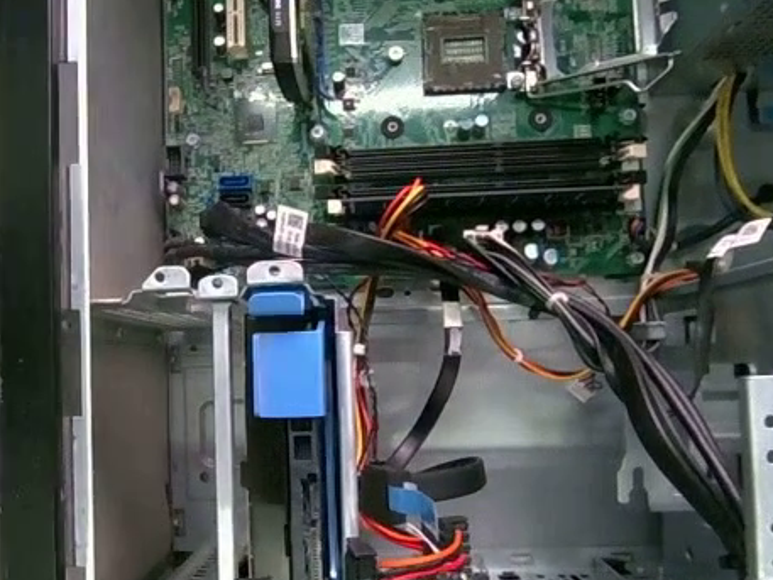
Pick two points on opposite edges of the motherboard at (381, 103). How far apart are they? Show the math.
Physical size ≈ 24.3 cm
Opposite edges: (166, 103), (640, 103)
Size in the image = 640 − 166 = 474 px
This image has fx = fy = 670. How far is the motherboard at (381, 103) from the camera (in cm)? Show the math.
Depth = focal length × physical size ÷ size in the image = 670 × 24.3 ÷ 474 = 34.3 cm
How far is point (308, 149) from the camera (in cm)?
35.0
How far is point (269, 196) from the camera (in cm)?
35.0
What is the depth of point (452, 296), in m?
0.297
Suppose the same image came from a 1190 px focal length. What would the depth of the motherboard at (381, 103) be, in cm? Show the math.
Depth = focal length × physical size ÷ size in the image = 1190 × 24.3 ÷ 474 = 61.0 cm
